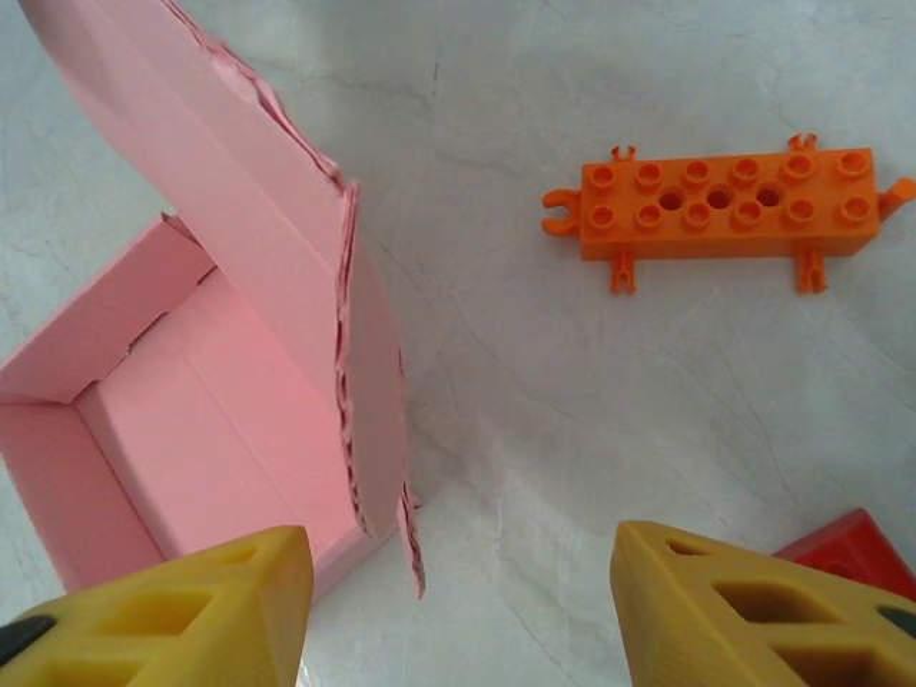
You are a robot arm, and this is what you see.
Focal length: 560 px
I need the approach-axis distance from the fingertips to the orange toy brick @ (806, 203). (Unit: mm) -> 120 mm
how much further forward from the gripper tips to the paper box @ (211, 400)
(Unit: mm) -> 144 mm
Forward distance along the gripper's axis, fingertips to the red block, in mm? -> 54 mm
The orange toy brick @ (806, 203) is on the left or the right of the end effector? -> Right
Tell me the sideways offset of the red block relative to the end effector. (Unit: mm) -> 117 mm right
